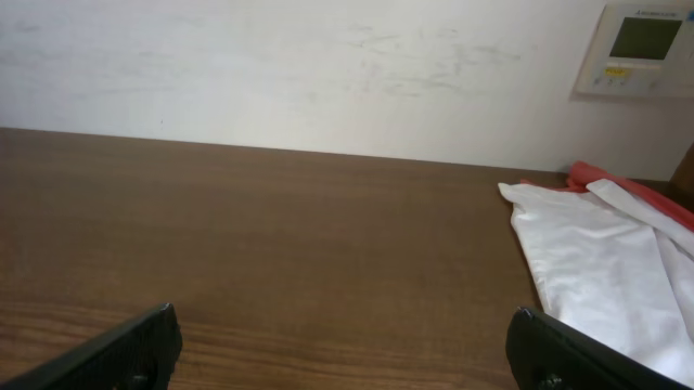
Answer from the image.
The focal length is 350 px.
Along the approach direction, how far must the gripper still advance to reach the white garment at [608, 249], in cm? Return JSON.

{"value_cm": 27}

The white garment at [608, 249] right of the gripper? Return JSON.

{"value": true}

